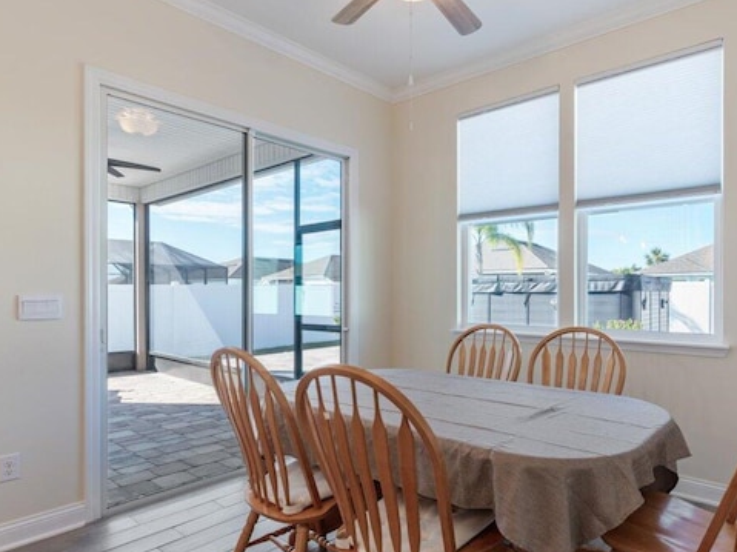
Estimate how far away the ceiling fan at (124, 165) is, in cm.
269.0
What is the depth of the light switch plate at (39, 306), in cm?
233.6
